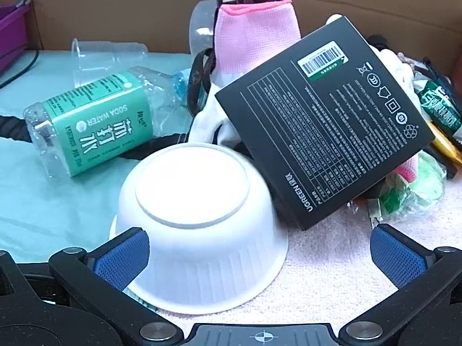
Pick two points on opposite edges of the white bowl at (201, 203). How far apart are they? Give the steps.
Physical size ≈ 10.0 cm
Edge pixels: (168, 147), (224, 310)
Size in the image = sqrt((224 - 168)^2 + (310 - 147)^2) = 172 px
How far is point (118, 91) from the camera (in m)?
0.248
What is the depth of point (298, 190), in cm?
20.0
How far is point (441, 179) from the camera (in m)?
0.269
